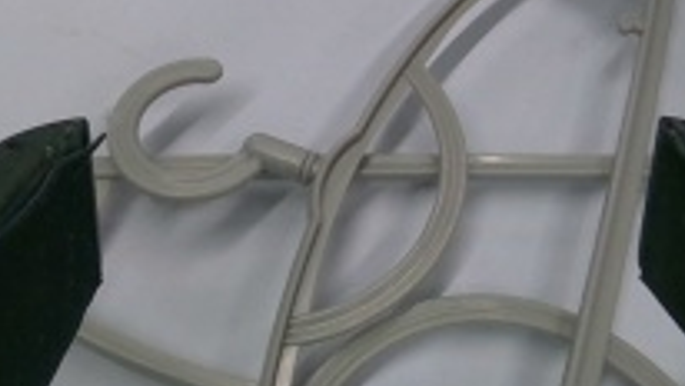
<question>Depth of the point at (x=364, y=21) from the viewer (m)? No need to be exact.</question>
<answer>I'd say 0.33 m.</answer>
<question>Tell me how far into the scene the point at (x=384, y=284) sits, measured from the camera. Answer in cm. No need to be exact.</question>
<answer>About 25 cm.</answer>
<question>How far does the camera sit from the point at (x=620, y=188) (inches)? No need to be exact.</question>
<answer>Estimated at 11 in.</answer>
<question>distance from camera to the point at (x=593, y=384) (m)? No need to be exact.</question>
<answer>The depth is 0.24 m.</answer>
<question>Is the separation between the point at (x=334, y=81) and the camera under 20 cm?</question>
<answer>nope</answer>
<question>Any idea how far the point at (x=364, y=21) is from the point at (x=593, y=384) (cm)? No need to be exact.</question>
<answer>Looks like 18 cm.</answer>
